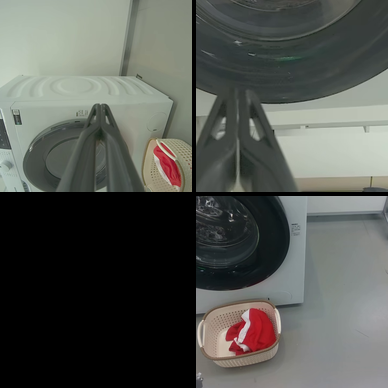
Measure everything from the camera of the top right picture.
**Question:** Range to the spot at pixel x=269, y=76? Roughly is fine.
**Answer:** It's 0.43 m away.

**Question:** Now find how far the spot at pixel x=219, y=23 is from the spot at pixel x=292, y=52. Roughly is fine.
**Answer:** Straight line: 0.11 m.

**Question:** What's the depth of the spot at pixel x=221, y=73 in this frame? Roughly is fine.
**Answer:** 0.43 m from the camera.

**Question:** What's the camera's distance to the spot at pixel x=358, y=88? Roughly is fine.
**Answer:** Its depth is about 0.52 m.

**Question:** Depth of the spot at pixel x=292, y=52 from the viewer? Roughly is fine.
**Answer:** 0.44 m, roughly.

